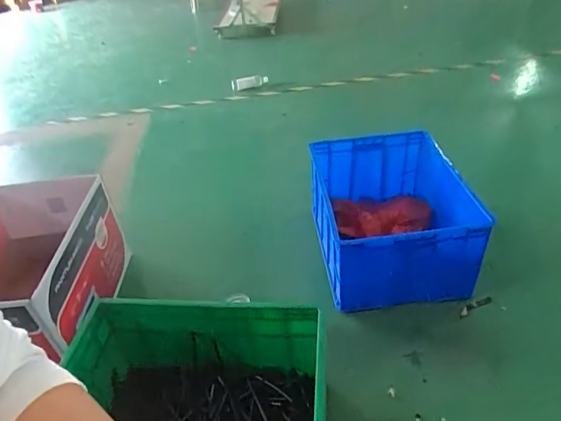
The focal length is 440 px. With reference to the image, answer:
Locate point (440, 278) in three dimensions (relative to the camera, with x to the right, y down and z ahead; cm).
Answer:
(44.1, 18.8, 123.7)

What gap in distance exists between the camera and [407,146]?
1507 mm

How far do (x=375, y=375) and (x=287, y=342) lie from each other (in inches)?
10.75

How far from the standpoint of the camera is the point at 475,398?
3.394ft

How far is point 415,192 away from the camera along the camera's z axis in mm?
1585

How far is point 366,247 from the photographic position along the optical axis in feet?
4.18

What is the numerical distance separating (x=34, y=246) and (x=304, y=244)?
46.48 inches

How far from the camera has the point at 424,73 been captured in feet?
8.01

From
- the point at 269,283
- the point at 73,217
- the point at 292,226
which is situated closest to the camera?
the point at 73,217

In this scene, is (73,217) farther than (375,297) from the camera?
Yes

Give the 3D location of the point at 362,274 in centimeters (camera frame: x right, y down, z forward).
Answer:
(23.7, 18.6, 128.8)

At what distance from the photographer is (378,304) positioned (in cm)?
128.9

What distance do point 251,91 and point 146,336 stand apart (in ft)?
5.89

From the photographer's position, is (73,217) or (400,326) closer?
(400,326)

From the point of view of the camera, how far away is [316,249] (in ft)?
7.02

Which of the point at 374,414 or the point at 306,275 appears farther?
the point at 306,275

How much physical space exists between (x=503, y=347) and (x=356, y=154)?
2.476 ft

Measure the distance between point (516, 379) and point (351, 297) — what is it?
1.471 ft

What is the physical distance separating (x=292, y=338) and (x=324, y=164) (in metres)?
0.74

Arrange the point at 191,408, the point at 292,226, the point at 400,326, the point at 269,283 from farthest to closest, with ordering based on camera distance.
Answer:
the point at 269,283 → the point at 292,226 → the point at 400,326 → the point at 191,408

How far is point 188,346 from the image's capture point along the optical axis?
108.8cm

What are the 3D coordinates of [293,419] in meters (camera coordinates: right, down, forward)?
(0.030, 0.484, 1.024)

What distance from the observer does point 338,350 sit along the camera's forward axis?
1.21 meters
